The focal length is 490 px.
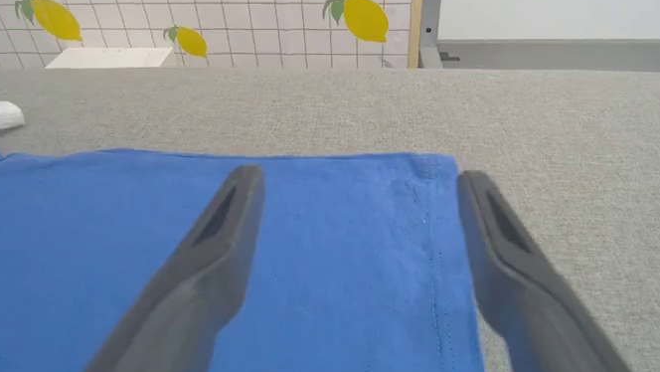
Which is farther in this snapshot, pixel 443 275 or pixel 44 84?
pixel 44 84

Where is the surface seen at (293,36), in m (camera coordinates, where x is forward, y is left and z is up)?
(0.818, 0.063, 0.256)

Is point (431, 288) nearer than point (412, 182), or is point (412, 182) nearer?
point (431, 288)

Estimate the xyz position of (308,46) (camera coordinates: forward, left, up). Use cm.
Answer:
(82.9, 3.7, 24.1)

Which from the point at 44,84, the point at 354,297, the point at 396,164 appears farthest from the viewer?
the point at 44,84

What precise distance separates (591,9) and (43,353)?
1.022 metres

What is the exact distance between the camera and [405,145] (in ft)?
0.984

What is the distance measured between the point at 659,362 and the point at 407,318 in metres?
0.099

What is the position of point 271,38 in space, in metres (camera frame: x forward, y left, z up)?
(0.825, 0.101, 0.254)

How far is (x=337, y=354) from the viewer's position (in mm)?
199

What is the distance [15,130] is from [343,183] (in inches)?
8.85

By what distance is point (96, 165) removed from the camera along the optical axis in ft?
0.939

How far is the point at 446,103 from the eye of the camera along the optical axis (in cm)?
33.7

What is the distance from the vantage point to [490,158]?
289 mm

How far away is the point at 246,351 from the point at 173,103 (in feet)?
0.674

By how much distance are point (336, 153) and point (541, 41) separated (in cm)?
83.4

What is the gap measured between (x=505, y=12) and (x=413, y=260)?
840 millimetres

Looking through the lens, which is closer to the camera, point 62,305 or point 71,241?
point 62,305

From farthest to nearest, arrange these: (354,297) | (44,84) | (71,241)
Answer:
1. (44,84)
2. (71,241)
3. (354,297)

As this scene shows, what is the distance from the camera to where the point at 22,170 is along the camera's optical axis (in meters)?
0.283

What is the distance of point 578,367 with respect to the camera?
0.066 meters

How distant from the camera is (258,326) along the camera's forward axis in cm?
21.0

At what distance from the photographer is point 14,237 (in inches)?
9.85
